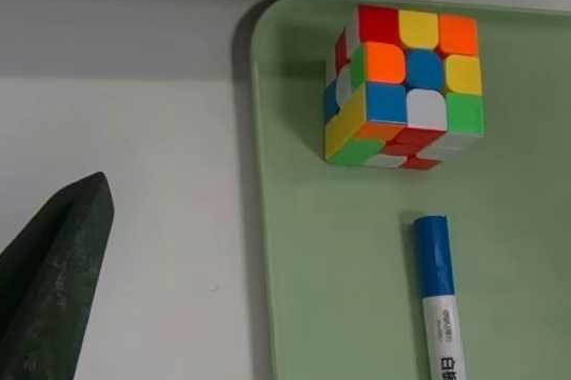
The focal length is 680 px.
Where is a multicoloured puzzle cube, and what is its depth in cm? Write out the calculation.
Location: (406, 75)
Edge pixels: (401, 167), (409, 10)
Size in the image = √((409 − 401)² + (167 − 10)²) = 157 px
True size ≈ 7.2 cm
Depth = focal length × true size / size in the image = 680 × 7.2 / 157 = 31.2 cm
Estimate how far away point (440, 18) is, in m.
0.300
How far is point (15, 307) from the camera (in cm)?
8.9
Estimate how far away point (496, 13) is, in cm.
37.1
